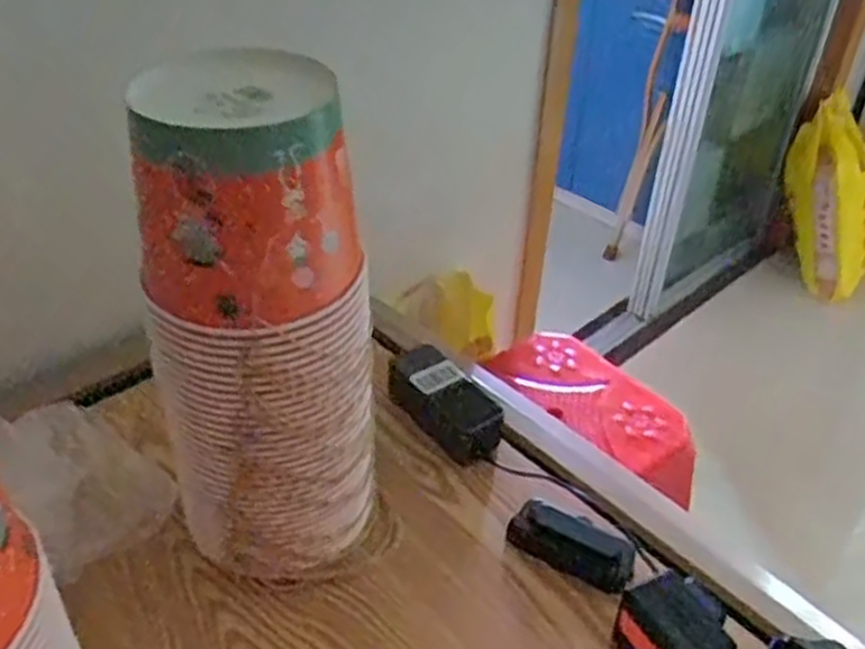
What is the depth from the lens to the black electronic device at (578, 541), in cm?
72.0
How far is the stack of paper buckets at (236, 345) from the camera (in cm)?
62.7
